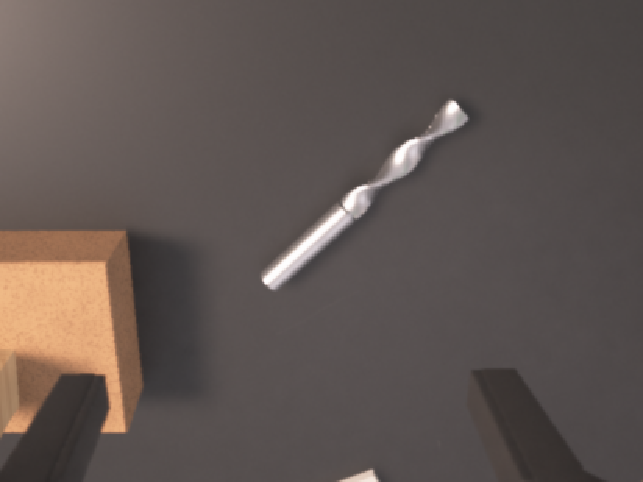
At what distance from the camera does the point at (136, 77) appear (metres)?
It's 0.262 m away.
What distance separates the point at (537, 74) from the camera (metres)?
Maybe 0.274 m.
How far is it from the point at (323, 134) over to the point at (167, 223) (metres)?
They're about 0.085 m apart.
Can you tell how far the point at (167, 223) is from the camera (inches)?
Estimated at 11.4 in.
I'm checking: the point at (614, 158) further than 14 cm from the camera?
Yes
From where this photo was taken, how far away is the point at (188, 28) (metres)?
Roughly 0.256 m from the viewpoint.
